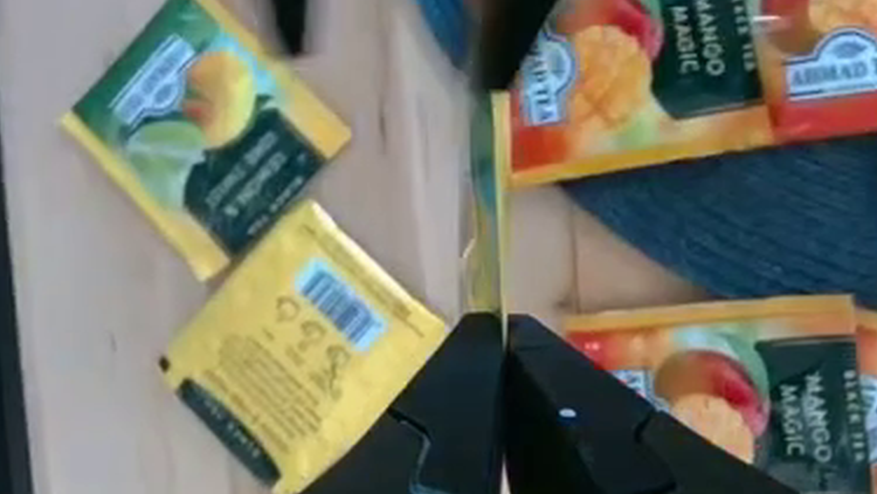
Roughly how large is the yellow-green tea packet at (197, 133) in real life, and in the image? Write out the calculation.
Physical span ≈ 6.0 cm
Edge pixels: (135, 200), (269, 59)
Span in the image = √((269 − 135)² + (200 − 59)²) = 195 px
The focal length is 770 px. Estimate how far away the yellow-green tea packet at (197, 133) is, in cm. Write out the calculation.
Depth = focal length × physical span / span in the image = 770 × 6.0 / 195 = 23.7 cm
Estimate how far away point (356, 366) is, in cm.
22.2
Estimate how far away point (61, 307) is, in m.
0.24
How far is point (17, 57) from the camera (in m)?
0.25
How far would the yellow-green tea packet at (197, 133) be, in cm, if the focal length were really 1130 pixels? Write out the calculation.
Depth = focal length × physical span / span in the image = 1130 × 6.0 / 195 = 34.8 cm
